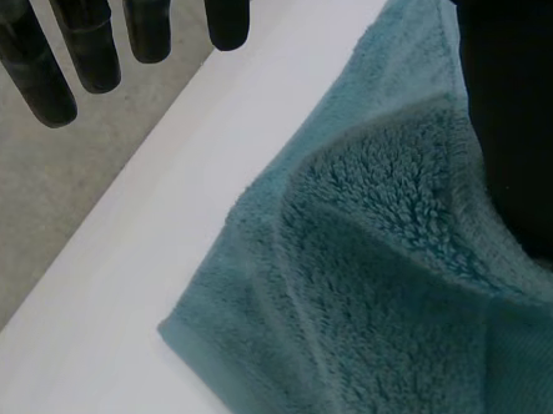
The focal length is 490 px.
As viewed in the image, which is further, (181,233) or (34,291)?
(34,291)

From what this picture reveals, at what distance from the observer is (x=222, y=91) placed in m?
0.542

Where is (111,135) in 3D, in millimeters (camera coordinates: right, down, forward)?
(-206, -90, 604)

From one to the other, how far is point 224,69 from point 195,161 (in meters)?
0.178

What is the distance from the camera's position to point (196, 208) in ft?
1.270

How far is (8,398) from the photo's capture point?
41.6cm

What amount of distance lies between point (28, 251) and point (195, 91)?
0.281 m

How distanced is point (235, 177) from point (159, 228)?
87 millimetres

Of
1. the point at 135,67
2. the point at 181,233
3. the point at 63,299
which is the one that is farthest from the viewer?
the point at 135,67

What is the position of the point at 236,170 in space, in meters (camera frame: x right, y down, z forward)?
(-0.032, -0.029, 0.384)

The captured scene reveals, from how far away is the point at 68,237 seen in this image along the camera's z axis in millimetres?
584

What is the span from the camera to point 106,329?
0.360m

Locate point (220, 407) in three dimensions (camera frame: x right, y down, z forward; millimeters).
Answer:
(-27, 96, 228)

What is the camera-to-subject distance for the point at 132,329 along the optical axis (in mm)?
332

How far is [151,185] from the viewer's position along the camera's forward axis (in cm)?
49.8

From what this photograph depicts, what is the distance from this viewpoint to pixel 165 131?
590 millimetres

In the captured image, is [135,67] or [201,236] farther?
[135,67]

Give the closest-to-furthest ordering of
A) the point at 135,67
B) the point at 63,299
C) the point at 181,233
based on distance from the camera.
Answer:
1. the point at 181,233
2. the point at 63,299
3. the point at 135,67

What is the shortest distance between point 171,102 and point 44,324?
1.058 ft

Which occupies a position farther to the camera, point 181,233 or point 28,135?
point 28,135

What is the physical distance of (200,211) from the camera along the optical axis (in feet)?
1.242

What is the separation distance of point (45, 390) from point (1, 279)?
237 millimetres

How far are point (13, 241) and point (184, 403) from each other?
40.7 cm
